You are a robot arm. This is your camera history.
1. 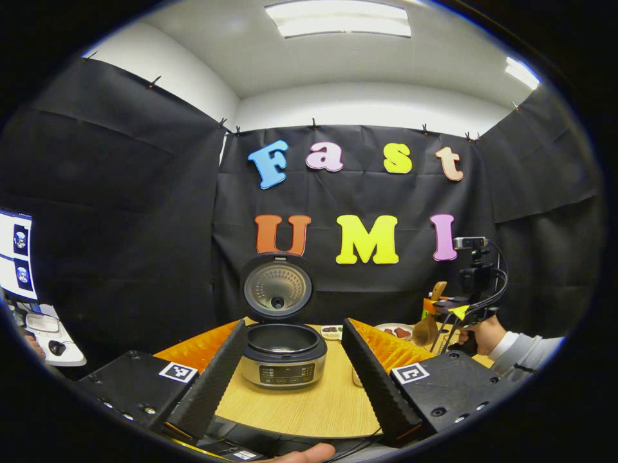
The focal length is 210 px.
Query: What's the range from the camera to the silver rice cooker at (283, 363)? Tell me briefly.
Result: Somewhere near 0.331 m.
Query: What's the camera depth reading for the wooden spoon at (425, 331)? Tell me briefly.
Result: 0.348 m, roughly.
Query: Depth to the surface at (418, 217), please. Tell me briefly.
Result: Around 1.052 m.
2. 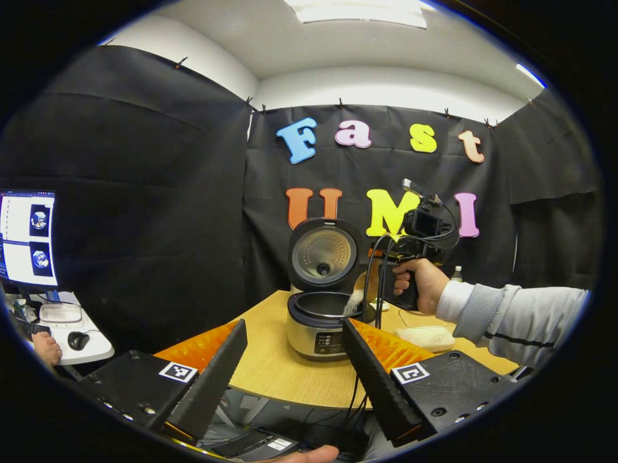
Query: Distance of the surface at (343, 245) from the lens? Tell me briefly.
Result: I'd say 0.589 m.
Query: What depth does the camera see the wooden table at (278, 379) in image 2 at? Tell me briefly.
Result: It's about 0.323 m away.
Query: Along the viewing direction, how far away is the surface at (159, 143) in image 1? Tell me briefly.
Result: 0.741 m, roughly.
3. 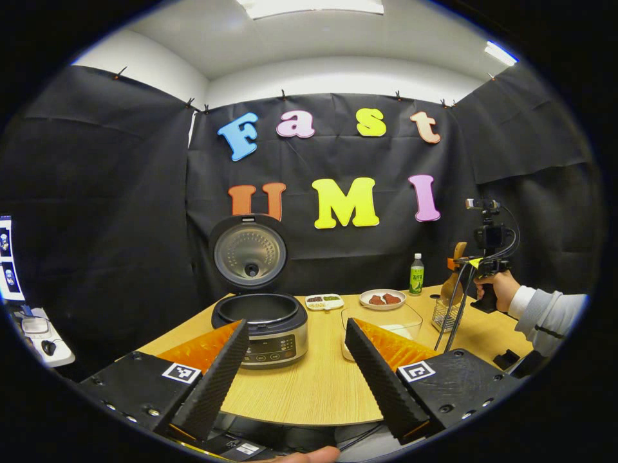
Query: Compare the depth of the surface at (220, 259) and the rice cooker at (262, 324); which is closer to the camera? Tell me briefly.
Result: The rice cooker at (262, 324).
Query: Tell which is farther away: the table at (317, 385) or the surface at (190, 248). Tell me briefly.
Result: I think the surface at (190, 248).
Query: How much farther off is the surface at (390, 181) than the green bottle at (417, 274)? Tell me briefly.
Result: Close to 0.269 m.
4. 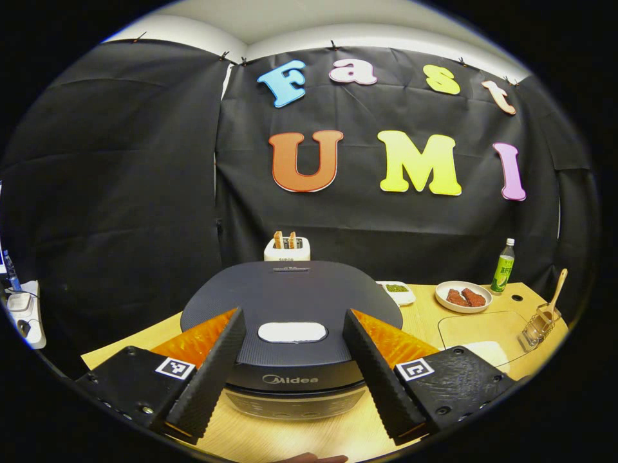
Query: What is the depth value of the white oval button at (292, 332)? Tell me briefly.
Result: About 0.146 m.
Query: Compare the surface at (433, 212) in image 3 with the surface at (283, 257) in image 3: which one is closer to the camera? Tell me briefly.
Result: The closer one is the surface at (283, 257) in image 3.
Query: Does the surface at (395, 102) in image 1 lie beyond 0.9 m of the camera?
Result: yep
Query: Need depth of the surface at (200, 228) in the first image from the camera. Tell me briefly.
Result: Somewhere near 1.039 m.
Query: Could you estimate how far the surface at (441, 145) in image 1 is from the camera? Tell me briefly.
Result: I'd estimate 1.085 m.
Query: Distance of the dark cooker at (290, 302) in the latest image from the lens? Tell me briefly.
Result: 0.191 m or so.
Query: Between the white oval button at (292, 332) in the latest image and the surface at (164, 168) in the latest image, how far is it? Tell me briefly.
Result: That's roughly 0.843 m.
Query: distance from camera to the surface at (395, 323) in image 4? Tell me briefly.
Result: Its depth is about 0.155 m.
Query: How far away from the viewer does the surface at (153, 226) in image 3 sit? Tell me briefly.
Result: Approximately 0.809 m.
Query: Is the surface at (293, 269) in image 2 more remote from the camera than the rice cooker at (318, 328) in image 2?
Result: yep
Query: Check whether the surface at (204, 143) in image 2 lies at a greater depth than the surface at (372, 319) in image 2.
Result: yep
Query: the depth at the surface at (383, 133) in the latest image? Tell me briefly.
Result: Close to 0.709 m.
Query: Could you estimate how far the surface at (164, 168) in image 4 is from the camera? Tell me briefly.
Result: 0.640 m, roughly.
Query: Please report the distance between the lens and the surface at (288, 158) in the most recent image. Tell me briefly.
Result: Roughly 0.809 m.
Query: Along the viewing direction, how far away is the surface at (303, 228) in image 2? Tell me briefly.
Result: The camera is 0.558 m from the surface at (303, 228) in image 2.
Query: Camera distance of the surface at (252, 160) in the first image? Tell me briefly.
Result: 1.227 m from the camera.
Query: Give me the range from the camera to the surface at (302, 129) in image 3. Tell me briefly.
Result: The camera is 1.069 m from the surface at (302, 129) in image 3.
